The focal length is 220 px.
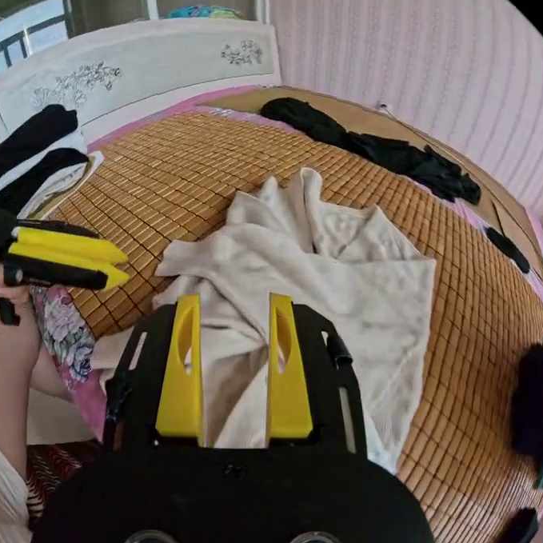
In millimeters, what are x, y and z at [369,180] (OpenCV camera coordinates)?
(308, -284, 649)

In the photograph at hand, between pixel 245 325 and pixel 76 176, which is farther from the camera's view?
pixel 76 176

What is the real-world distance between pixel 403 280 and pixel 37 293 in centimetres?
77.2

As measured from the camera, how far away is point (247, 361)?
10.92 inches

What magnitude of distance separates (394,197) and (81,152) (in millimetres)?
929

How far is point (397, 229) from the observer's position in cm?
49.4

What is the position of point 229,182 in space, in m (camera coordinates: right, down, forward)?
(-0.102, -0.232, 0.557)

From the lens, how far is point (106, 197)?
1.659ft

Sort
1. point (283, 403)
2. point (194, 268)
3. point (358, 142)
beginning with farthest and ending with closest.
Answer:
point (358, 142) → point (194, 268) → point (283, 403)

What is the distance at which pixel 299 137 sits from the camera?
2.622 feet

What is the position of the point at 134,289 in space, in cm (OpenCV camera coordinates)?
(-23.8, 2.8, 34.4)

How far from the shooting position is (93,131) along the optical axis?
77.8 cm

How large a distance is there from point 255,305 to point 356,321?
0.162m

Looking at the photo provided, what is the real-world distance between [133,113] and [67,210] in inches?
32.13

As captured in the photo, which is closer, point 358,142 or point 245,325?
point 245,325

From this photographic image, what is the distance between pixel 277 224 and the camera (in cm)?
44.0

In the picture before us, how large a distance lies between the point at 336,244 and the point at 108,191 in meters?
0.631

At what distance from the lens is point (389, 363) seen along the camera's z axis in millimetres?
301

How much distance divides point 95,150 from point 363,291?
1157 millimetres

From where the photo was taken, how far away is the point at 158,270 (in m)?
0.368

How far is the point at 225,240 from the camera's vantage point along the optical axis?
0.385 meters

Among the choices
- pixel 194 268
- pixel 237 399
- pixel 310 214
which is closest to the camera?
pixel 237 399

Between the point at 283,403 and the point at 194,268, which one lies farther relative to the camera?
the point at 194,268
